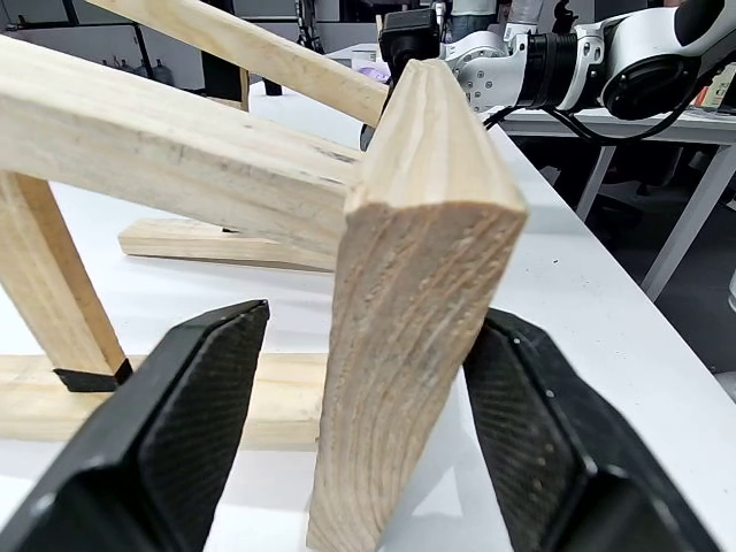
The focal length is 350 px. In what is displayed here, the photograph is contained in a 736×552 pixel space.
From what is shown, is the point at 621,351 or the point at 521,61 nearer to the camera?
the point at 621,351

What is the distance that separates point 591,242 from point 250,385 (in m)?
0.35

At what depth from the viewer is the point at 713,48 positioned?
274 millimetres

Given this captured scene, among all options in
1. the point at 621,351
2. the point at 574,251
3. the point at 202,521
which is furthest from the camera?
the point at 574,251

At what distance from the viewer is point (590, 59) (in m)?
0.31

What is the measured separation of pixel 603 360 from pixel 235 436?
0.22 m

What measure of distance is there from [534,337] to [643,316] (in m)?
0.24

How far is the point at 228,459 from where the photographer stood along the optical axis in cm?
7.8

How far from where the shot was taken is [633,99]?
307 mm

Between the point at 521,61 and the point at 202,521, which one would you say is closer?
the point at 202,521

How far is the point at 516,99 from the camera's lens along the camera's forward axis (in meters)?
0.33

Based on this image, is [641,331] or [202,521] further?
[641,331]

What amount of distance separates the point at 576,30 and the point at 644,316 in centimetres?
26.8

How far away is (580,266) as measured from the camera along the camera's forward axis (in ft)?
0.96

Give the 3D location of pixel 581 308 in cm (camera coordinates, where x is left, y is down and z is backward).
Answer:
(-15.2, 1.0, -24.9)

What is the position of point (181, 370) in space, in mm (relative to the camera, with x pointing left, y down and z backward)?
(33, 14, -62)

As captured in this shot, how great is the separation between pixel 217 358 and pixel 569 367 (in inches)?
2.67

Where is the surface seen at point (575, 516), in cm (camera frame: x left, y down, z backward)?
(-3.8, 4.1, -6.4)

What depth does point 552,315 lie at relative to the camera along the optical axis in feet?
0.80

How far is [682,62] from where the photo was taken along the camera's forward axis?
283 millimetres

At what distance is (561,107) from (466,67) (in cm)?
10.0

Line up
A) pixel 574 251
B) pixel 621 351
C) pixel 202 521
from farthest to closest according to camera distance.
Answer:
pixel 574 251
pixel 621 351
pixel 202 521

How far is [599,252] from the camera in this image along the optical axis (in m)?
0.31
